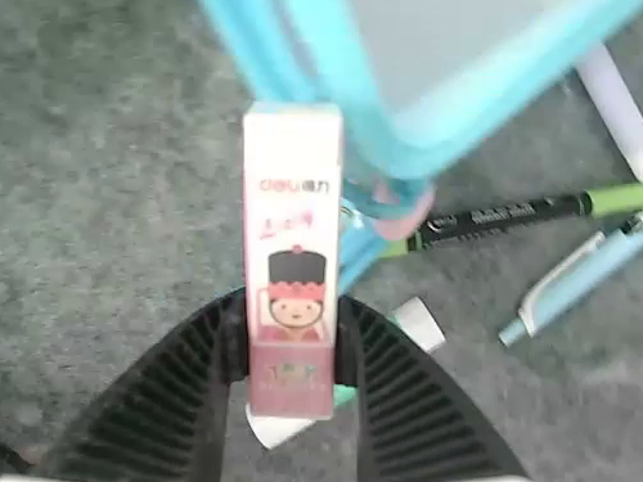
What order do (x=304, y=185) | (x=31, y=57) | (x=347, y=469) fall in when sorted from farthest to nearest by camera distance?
(x=347, y=469), (x=31, y=57), (x=304, y=185)

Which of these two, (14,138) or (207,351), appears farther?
(14,138)

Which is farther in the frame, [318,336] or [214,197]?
[214,197]

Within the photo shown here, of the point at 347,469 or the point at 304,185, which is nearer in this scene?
the point at 304,185

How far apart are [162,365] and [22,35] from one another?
158mm

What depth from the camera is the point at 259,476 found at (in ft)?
0.811

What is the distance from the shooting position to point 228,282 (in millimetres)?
228

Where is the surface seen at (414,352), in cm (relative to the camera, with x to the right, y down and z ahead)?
(1.8, 2.1, 11.2)

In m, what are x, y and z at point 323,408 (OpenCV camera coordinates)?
(0.000, 0.036, 0.128)

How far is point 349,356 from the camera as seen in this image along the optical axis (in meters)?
0.118

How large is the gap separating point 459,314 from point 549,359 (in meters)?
0.044

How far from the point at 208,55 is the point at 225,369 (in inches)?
5.26

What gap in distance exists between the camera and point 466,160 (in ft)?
0.736

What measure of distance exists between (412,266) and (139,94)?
123 millimetres

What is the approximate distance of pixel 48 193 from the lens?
0.217m

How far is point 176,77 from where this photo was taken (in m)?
0.211

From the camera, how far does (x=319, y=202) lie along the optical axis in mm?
109

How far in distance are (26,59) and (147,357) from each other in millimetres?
151

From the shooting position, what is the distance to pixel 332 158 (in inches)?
4.14

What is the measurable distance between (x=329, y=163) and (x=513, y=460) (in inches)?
2.24

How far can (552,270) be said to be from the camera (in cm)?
23.7

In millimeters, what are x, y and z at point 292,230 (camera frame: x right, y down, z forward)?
(-6, -2, 111)

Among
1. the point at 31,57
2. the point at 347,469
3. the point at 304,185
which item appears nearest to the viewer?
the point at 304,185
